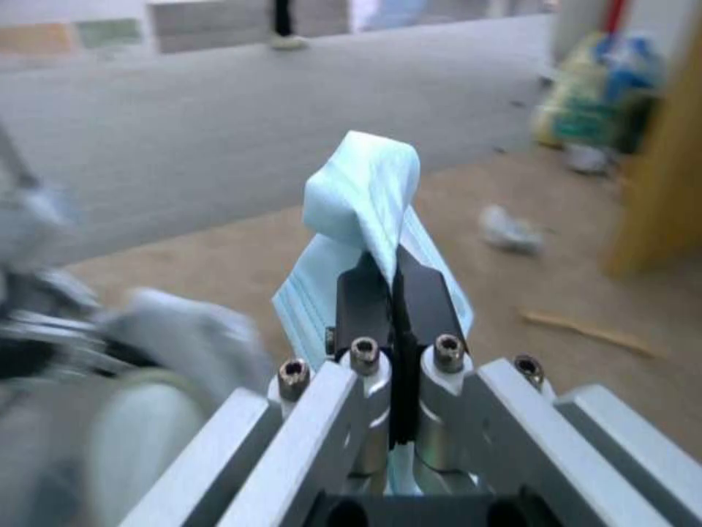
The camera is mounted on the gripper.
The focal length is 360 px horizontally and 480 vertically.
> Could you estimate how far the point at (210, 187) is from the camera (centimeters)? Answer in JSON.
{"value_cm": 119.9}
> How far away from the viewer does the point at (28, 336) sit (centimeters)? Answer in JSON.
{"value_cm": 21.4}
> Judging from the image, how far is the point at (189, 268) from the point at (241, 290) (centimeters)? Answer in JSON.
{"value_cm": 16.8}
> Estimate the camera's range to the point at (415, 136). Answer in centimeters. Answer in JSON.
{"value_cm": 145.4}
